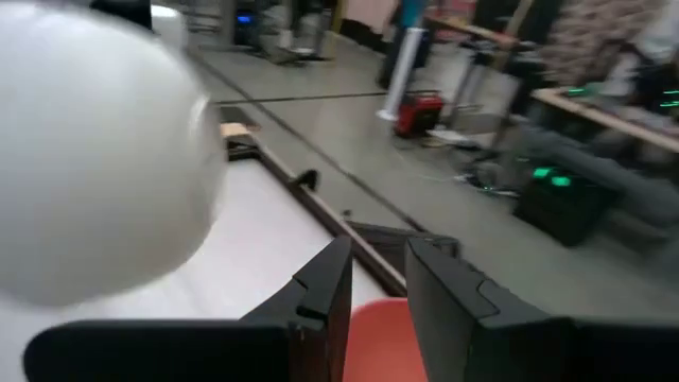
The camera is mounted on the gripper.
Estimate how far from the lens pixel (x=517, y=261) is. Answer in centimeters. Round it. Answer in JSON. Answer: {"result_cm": 184}
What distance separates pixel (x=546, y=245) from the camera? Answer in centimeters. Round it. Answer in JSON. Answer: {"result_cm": 202}
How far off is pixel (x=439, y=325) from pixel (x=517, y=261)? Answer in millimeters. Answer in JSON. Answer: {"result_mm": 2022}
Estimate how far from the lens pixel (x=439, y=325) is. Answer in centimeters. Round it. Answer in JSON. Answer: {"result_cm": 7}
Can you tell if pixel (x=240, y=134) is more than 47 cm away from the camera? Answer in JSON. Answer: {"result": true}
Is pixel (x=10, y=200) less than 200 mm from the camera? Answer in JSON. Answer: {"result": true}
